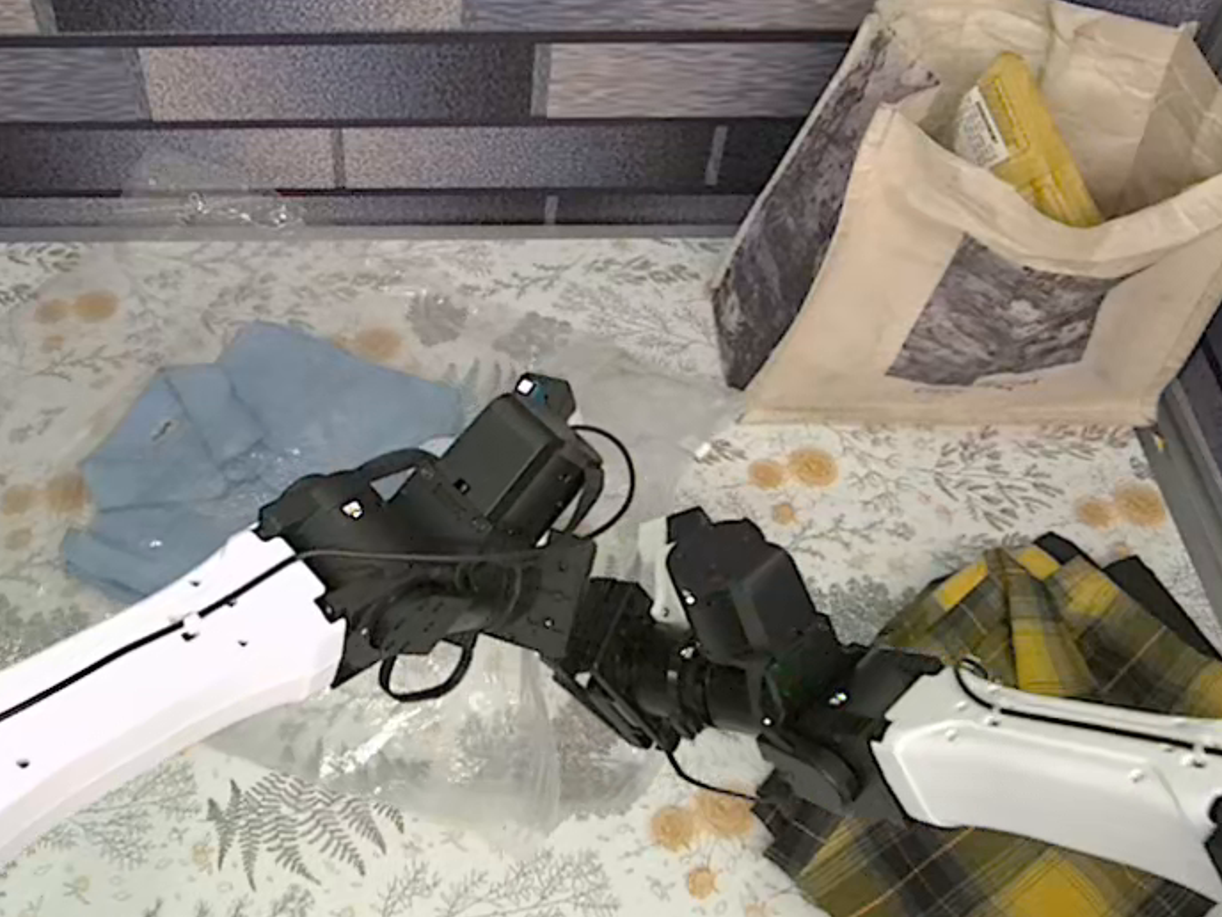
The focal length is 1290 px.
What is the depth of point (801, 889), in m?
0.841
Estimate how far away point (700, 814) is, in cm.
88.1
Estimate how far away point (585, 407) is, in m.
1.101
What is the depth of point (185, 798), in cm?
89.2
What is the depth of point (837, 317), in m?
1.007
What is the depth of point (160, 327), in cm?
116.6
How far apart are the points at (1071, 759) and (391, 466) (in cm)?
32.4
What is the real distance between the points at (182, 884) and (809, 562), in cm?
52.3
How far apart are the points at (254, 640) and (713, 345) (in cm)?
72.1
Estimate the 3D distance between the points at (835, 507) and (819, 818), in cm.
27.9
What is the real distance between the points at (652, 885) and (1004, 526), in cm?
42.0
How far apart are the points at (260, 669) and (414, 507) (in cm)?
12.6
